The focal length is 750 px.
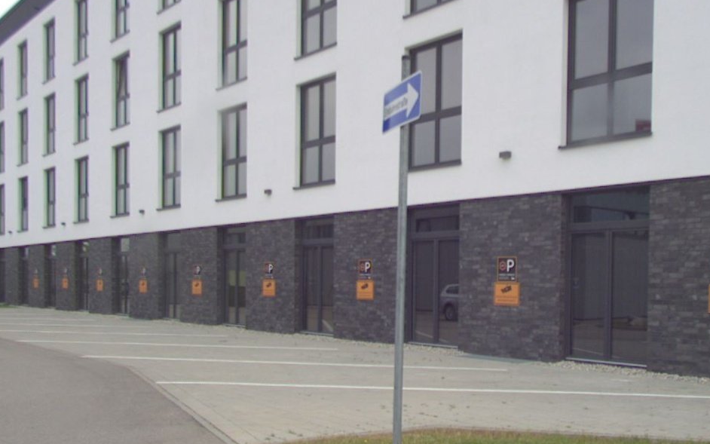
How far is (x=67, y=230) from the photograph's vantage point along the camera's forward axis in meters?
32.6

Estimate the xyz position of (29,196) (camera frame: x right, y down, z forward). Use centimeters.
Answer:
(-1527, -110, 3686)

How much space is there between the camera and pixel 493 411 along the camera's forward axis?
26.9 feet

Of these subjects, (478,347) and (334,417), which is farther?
(478,347)

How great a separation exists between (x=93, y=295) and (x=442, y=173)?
63.8 ft

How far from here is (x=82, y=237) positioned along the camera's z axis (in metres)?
31.2

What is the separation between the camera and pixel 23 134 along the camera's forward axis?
3856cm

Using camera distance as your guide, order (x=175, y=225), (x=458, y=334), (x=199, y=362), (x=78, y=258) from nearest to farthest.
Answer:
1. (x=199, y=362)
2. (x=458, y=334)
3. (x=175, y=225)
4. (x=78, y=258)

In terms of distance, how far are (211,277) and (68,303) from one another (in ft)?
41.1

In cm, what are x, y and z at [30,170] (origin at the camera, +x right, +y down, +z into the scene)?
(-1519, -226, 3684)

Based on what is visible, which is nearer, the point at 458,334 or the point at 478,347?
the point at 478,347

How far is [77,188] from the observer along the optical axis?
32312 millimetres

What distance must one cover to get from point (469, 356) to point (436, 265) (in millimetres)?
2052

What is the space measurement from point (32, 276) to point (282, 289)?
2153cm

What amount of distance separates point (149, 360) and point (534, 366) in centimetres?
716

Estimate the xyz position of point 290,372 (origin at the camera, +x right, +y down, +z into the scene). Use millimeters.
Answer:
(-1040, 2383, 12153)

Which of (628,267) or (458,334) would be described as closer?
(628,267)

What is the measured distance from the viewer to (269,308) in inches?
779

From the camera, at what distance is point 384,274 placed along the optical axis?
16.3 m

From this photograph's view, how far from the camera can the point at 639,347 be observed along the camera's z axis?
11828mm

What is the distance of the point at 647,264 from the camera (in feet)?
39.0

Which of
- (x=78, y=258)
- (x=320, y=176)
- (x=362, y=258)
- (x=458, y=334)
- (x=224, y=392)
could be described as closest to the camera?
(x=224, y=392)

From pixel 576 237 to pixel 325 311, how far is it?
24.3ft
